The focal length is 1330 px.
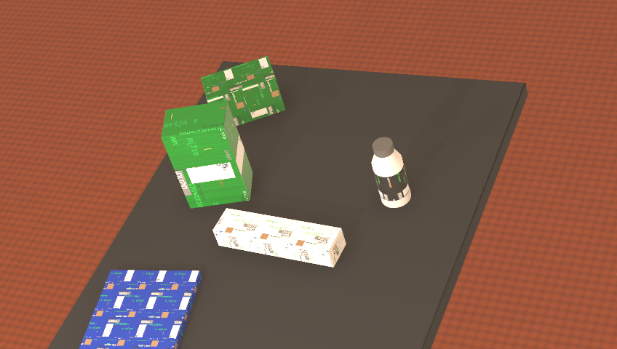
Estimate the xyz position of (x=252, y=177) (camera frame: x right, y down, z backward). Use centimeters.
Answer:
(-8.9, 0.4, -210.2)

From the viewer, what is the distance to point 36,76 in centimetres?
360.1

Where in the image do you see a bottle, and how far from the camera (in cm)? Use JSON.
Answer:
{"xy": [390, 174], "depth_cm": 193.5}

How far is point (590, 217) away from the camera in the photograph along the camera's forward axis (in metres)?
2.779

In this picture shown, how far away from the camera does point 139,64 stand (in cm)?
353.3

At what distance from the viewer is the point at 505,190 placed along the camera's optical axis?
289.1 centimetres

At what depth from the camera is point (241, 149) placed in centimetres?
205.5

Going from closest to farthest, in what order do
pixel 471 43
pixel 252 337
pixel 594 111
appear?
pixel 252 337, pixel 594 111, pixel 471 43

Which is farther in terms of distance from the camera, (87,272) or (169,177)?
(87,272)

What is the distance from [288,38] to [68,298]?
0.939 metres

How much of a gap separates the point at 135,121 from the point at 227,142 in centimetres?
141.7

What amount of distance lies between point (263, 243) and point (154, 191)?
0.866 feet

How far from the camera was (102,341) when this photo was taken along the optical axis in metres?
1.908

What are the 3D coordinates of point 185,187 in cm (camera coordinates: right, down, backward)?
(-19.1, 2.1, -205.3)

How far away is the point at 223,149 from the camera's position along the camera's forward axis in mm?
1993

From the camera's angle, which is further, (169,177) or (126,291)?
(169,177)

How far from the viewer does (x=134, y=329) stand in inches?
75.21

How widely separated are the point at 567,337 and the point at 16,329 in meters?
1.201
